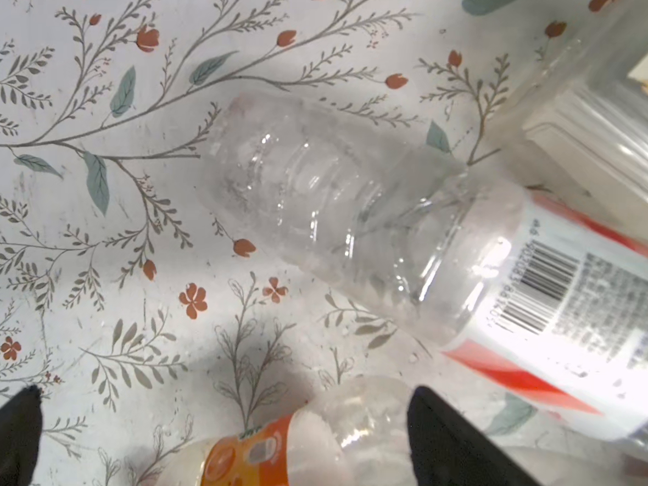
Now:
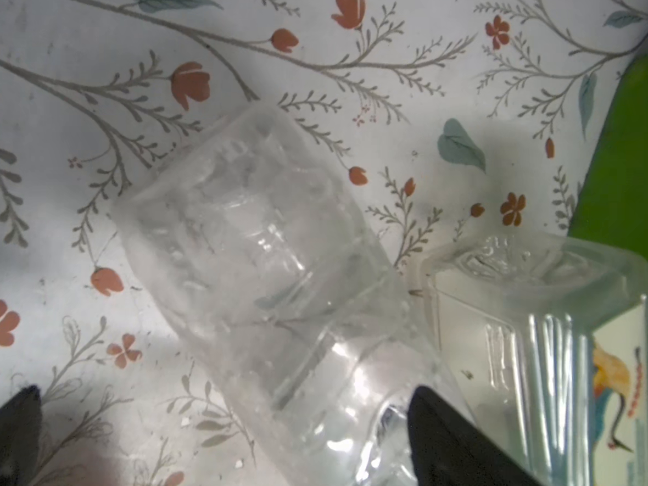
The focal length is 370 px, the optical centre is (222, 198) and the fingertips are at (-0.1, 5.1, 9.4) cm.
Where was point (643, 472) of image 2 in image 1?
out of view
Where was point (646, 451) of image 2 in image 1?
out of view
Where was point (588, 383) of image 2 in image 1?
out of view
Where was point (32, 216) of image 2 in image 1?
[188, 228]
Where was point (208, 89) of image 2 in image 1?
[250, 100]
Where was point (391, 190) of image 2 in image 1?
[437, 72]
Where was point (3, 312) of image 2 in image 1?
[195, 289]
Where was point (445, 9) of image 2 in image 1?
out of view
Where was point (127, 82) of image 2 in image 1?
[206, 127]
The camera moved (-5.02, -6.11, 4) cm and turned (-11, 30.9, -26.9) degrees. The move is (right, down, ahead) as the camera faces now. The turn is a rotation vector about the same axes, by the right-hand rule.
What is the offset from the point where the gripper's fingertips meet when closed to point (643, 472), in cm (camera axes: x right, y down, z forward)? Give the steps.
In image 1: out of view, so can't triangulate
Estimated depth ≈ 13.1 cm
Right of the camera ≈ 15.0 cm
Down from the camera ≈ 9.1 cm
Offset = (right, down, depth) - fingertips = (15.0, 9.1, 13.1) - (-0.1, 5.1, 9.4) = (15.1, 4.0, 3.7) cm
Between the fingers? no
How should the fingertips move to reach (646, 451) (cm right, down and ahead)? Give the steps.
In image 1: out of view, so can't triangulate
Estimated depth ≈ 13.0 cm
Right of the camera ≈ 15.0 cm
Down from the camera ≈ 8.3 cm
Offset = (right, down, depth) - fingertips = (15.0, 8.3, 13.0) - (-0.1, 5.1, 9.4) = (15.1, 3.2, 3.6) cm
Between the fingers? no
